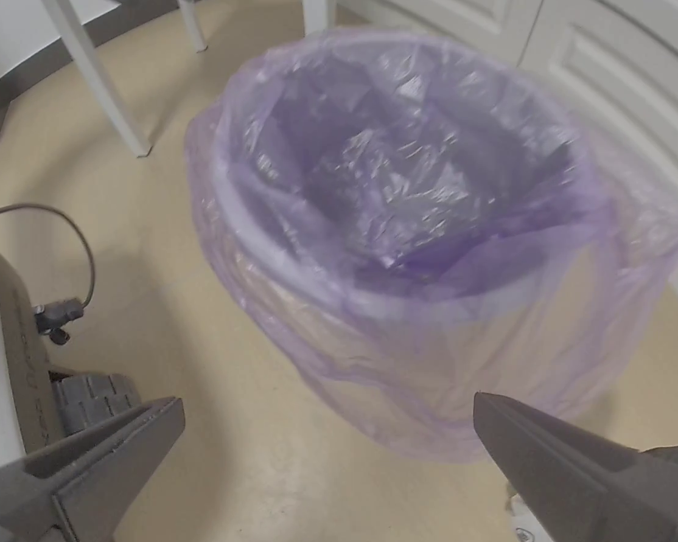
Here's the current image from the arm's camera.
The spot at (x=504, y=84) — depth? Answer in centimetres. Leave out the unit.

19.1

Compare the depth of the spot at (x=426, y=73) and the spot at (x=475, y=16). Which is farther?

spot at (x=475, y=16)

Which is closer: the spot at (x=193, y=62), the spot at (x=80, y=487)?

spot at (x=80, y=487)

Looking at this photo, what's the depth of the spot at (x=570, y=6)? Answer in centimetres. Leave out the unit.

28.1

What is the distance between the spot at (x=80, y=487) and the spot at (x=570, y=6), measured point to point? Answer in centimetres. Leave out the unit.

58.9

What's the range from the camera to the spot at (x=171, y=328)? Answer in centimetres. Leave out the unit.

36.4

